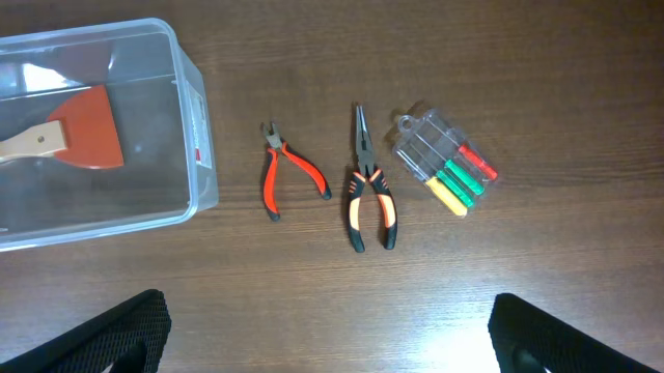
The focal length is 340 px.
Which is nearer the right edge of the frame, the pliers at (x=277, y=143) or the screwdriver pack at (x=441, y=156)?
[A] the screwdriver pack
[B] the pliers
A
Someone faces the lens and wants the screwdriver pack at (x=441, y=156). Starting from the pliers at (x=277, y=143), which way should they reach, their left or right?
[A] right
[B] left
B
